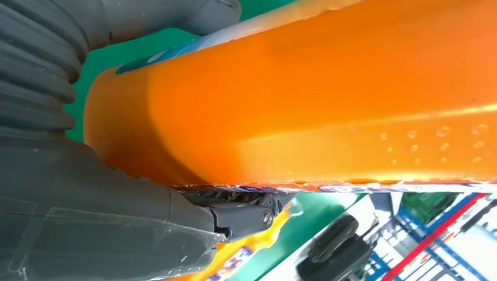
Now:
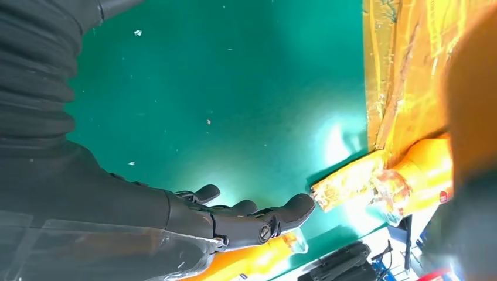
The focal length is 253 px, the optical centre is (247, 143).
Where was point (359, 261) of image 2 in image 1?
[351, 232]
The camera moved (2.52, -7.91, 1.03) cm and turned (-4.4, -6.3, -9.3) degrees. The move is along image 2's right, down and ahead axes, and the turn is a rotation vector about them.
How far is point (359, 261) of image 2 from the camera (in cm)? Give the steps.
Same point in image 1: (351, 232)
Lens distortion: small
Without the rotation = (351, 232) rotated by (4.4, 6.3, 9.3) degrees = (367, 233)
Shift in y = 233 - 261 = -28 px
Pixels from centre = 233 - 143 = 90 px
Depth = (focal length · move down - pixels from centre · move ahead) / shift = (253 · (-7.91) - 90 · 1.03) / (-28) = (-2001.23 - 92.7) / (-28) = -2093.93 / (-28) = 74.8 cm
